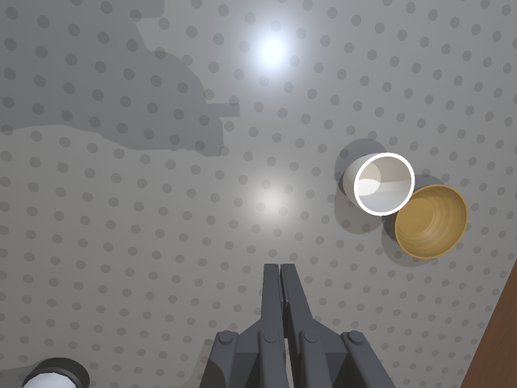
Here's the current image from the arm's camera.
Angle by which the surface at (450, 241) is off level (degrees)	72
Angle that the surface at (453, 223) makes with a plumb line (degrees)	29
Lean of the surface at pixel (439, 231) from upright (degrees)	44
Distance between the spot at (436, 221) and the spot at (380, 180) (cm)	12.4
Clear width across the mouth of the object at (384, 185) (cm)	7.4
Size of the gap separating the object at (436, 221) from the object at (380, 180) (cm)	1.5
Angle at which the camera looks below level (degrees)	78
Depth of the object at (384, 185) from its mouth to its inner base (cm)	5.2
